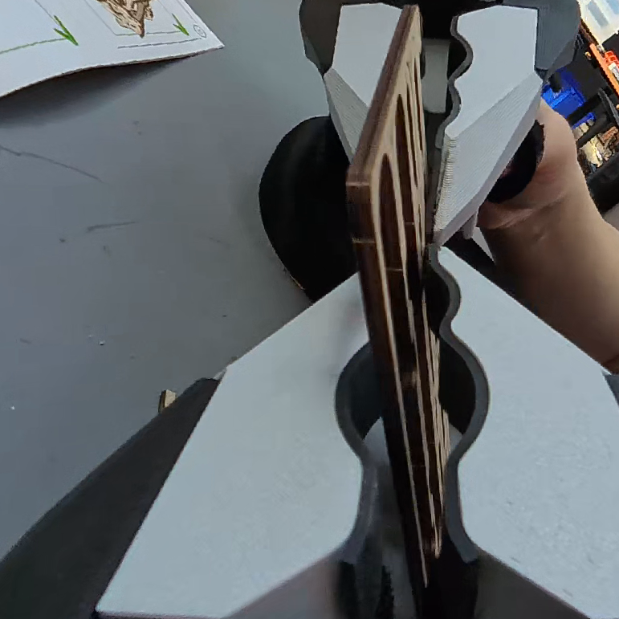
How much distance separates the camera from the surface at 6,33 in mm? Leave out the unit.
193

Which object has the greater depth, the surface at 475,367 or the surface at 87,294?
surface at 87,294

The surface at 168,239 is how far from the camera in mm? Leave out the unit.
207

